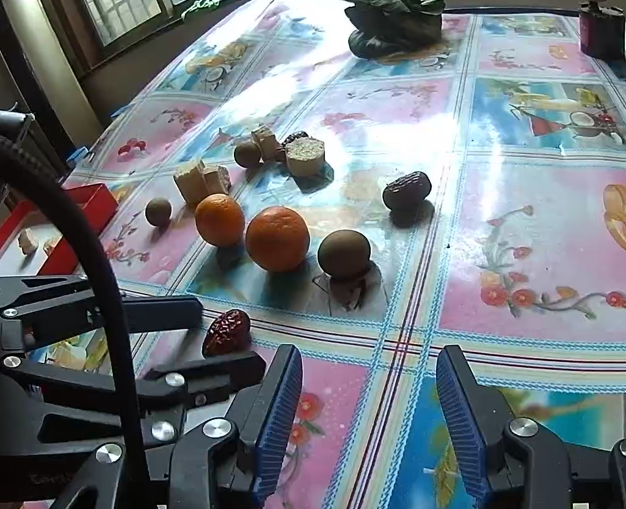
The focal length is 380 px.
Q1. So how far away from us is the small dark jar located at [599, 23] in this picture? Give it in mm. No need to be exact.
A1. 262 mm

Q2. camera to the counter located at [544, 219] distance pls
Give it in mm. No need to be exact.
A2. 173 mm

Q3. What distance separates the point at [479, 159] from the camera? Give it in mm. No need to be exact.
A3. 224 mm

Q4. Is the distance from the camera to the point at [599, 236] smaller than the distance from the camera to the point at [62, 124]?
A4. Yes

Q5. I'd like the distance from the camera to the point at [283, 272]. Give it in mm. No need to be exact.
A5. 212 mm

